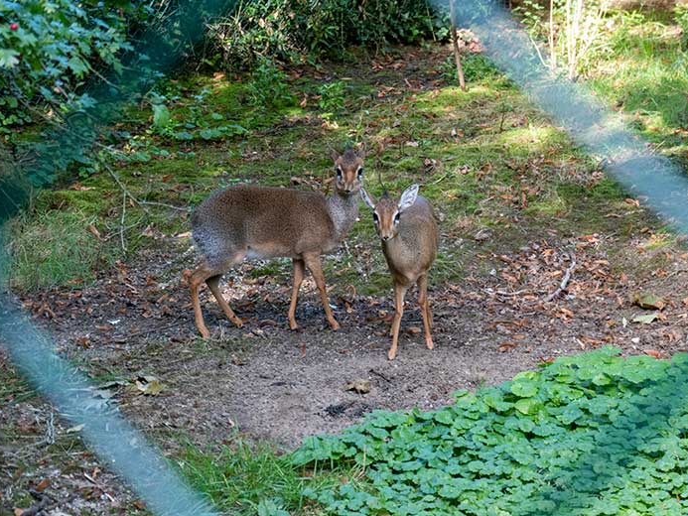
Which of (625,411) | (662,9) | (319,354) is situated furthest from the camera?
(662,9)

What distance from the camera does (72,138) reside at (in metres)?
5.27

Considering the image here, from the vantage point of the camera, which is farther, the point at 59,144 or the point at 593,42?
the point at 593,42

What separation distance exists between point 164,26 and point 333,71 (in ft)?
7.17

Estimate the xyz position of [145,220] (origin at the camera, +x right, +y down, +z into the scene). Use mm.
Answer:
(-1369, -257, 6975)

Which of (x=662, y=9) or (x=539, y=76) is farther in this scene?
(x=662, y=9)

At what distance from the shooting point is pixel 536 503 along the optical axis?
3763 mm

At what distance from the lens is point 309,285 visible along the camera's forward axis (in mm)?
6512

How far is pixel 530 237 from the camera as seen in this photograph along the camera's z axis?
22.4 feet

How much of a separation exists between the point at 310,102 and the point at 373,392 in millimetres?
4635

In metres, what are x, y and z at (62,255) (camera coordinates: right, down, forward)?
(-1.77, -0.02, 6.36)

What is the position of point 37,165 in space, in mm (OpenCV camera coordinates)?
(-1836, -556, 6064)

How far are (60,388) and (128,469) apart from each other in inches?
29.0

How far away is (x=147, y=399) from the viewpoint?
4.55 m

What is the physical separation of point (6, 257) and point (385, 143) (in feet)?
10.5

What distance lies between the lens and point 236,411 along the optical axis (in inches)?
181

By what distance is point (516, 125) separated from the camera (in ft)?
27.0

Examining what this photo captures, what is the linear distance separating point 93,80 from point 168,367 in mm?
2956

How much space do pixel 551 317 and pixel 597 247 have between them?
3.21 ft

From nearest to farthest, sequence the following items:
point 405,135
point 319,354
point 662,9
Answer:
point 319,354 < point 405,135 < point 662,9

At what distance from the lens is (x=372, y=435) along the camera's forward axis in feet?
14.2

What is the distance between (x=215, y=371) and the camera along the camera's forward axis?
16.5ft
